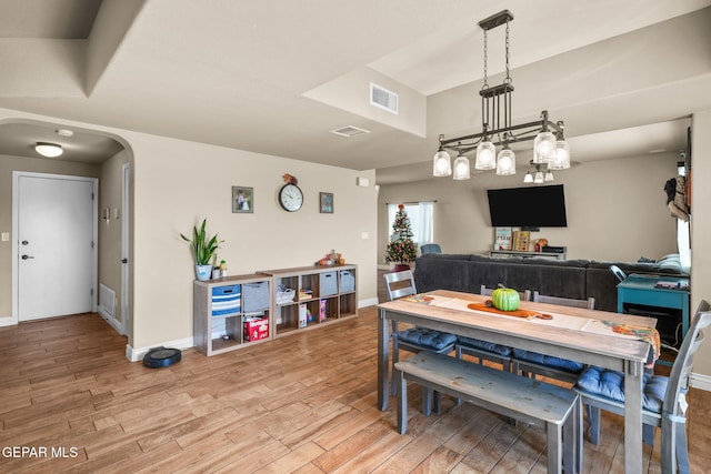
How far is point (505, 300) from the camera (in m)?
2.31
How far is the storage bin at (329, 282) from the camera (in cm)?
475.4
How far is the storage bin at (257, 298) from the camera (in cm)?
397.5
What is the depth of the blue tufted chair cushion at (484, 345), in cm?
252.5
